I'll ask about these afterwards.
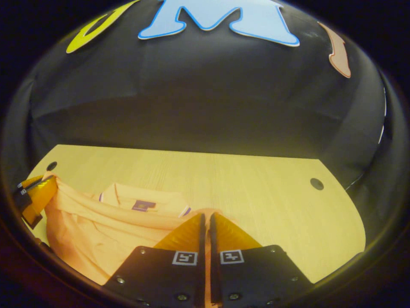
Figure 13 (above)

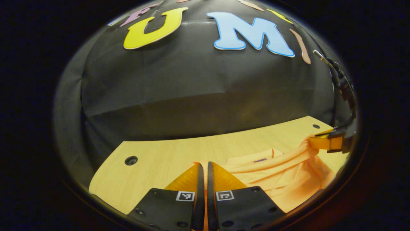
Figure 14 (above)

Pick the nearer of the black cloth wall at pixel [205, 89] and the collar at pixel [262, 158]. The collar
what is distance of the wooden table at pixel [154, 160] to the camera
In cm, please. 27 centimeters
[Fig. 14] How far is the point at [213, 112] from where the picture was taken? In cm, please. 37 centimeters
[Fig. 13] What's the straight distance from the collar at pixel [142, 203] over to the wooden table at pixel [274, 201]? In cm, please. 25 centimeters
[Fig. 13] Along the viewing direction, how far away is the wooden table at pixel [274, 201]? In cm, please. 24 centimeters
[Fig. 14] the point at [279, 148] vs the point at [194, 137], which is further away The point at [194, 137]
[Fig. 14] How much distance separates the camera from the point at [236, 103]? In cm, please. 36 centimeters
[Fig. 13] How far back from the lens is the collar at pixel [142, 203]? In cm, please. 21 centimeters
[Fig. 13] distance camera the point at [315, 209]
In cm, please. 21 centimeters
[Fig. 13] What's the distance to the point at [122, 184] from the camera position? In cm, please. 24 centimeters
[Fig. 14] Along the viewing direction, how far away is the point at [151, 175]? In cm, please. 21 centimeters
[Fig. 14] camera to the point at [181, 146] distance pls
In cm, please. 34 centimeters
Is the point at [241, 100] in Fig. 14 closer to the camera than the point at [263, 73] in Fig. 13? Nope
